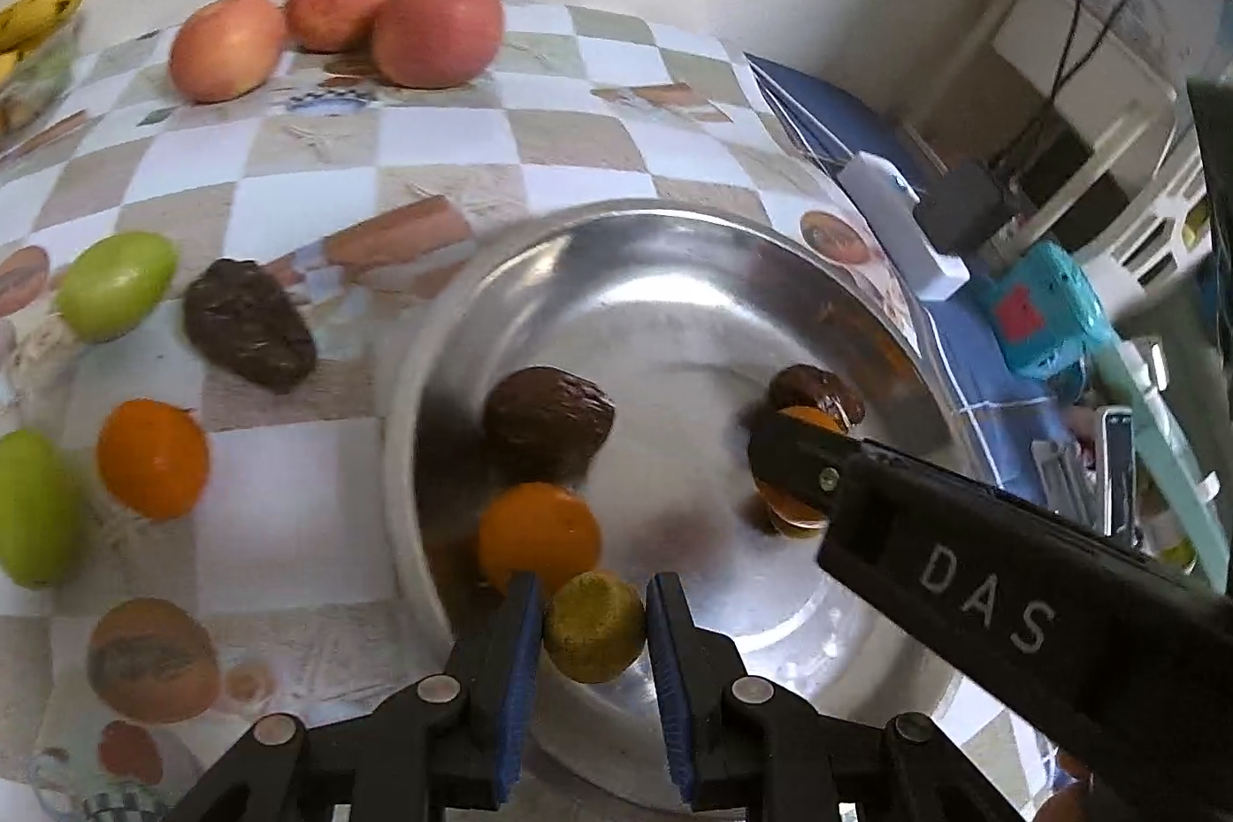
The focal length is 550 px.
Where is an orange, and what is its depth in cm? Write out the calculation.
Position in the image: (541, 529)
Endpoints: (478, 531), (601, 548)
Apparent size = sqrt((601 - 478)^2 + (548 - 531)^2) = 124 px
Real size ≈ 3.4 cm
Distance = focal length * real size / apparent size = 550 * 3.4 / 124 = 15.1 cm
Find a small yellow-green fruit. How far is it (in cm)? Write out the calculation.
Position in the image: (595, 621)
Endpoints: (555, 666), (634, 588)
Apparent size = sqrt((634 - 555)^2 + (666 - 588)^2) = 111 px
Real size ≈ 2.5 cm
Distance = focal length * real size / apparent size = 550 * 2.5 / 111 = 12.4 cm
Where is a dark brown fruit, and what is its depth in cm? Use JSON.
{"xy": [241, 321], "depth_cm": 14.4}
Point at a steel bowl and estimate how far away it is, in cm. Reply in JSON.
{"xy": [678, 309], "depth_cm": 22.3}
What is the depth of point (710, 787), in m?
0.064
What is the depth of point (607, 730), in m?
0.145
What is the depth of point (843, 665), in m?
0.181
